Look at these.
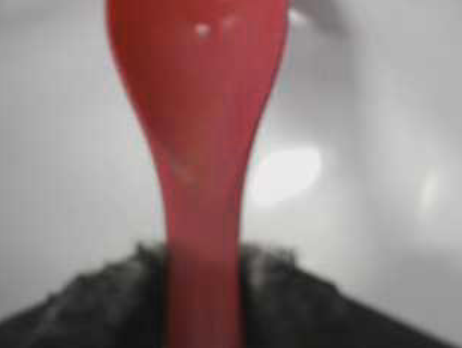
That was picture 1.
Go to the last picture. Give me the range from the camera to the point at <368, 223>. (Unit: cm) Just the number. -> 22.4
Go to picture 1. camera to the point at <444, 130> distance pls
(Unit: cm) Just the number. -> 20.3
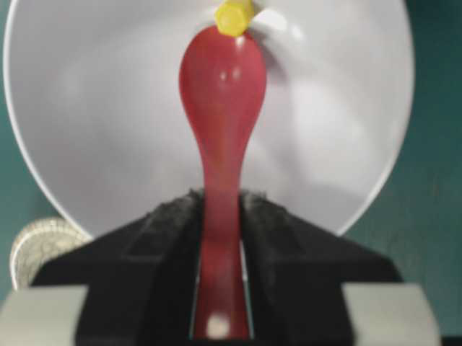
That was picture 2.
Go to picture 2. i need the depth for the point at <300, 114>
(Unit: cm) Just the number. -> 22.6
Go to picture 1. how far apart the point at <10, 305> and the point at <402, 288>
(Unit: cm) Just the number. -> 9.4
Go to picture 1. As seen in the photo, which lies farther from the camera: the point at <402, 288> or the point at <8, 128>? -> point at <8, 128>
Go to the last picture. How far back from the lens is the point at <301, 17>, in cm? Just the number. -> 21.2
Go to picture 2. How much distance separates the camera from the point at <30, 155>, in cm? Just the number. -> 18.7
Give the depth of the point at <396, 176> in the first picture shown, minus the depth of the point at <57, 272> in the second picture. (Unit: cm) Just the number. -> 14.8
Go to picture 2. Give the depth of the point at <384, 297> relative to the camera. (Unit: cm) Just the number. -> 6.6
